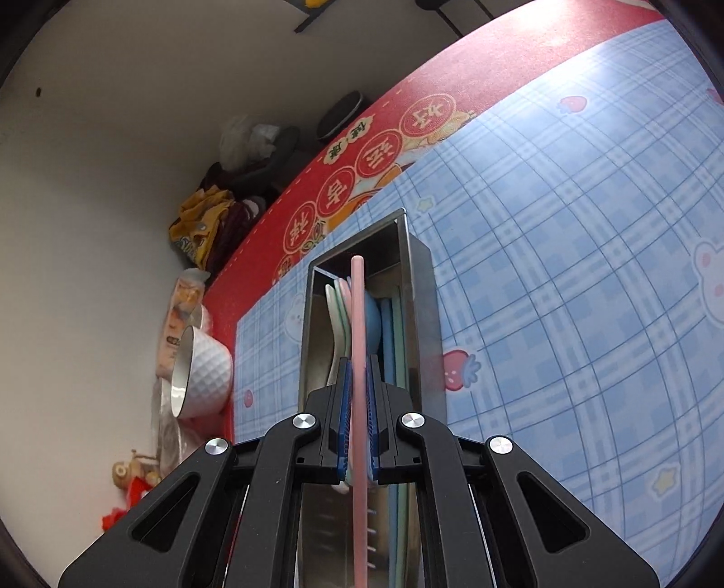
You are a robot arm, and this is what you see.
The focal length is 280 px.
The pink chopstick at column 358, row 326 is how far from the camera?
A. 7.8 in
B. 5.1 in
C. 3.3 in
B. 5.1 in

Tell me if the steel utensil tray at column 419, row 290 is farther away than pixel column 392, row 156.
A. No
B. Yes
A. No

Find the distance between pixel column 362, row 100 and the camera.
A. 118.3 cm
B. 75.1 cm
B. 75.1 cm

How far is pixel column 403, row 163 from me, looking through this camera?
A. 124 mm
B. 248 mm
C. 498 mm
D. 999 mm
B. 248 mm

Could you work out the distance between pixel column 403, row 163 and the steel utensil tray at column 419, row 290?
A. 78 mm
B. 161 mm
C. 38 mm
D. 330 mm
B. 161 mm

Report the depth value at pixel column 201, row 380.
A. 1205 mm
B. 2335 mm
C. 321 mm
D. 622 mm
C. 321 mm

